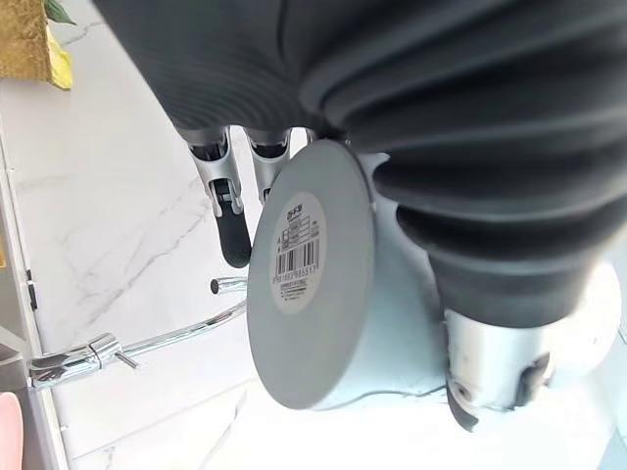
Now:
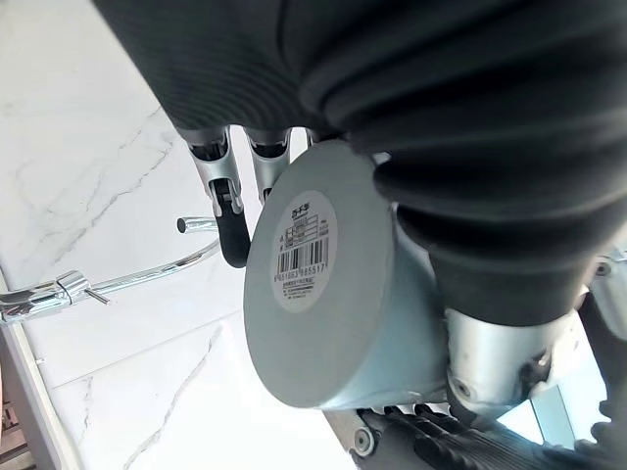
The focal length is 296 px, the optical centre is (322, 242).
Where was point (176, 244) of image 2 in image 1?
[208, 305]
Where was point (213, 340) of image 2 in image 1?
[239, 407]
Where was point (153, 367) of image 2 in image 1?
[176, 439]
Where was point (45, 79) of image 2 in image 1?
[99, 155]
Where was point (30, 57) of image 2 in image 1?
[87, 136]
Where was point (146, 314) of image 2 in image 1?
[173, 378]
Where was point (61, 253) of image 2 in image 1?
[97, 314]
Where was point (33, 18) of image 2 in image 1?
[92, 103]
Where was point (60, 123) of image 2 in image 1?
[108, 193]
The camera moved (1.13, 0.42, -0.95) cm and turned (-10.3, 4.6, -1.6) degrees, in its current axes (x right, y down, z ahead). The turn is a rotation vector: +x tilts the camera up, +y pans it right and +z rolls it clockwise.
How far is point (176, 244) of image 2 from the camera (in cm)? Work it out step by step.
Same point in image 1: (208, 305)
Lens distortion: small
Corrected for the turn = (208, 305) rotated by (10.3, -4.6, 1.6) degrees = (181, 249)
Disparity in x = 181 - 176 = 5 px, too small to triangulate
Depth by eye ≈ 57.2 cm
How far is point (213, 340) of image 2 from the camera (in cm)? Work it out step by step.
Same point in image 1: (239, 407)
Lens distortion: small
Corrected for the turn = (239, 407) rotated by (10.3, -4.6, 1.6) degrees = (217, 344)
Disparity in x = 217 - 213 = 4 px, too small to triangulate
Depth by eye ≈ 58.0 cm
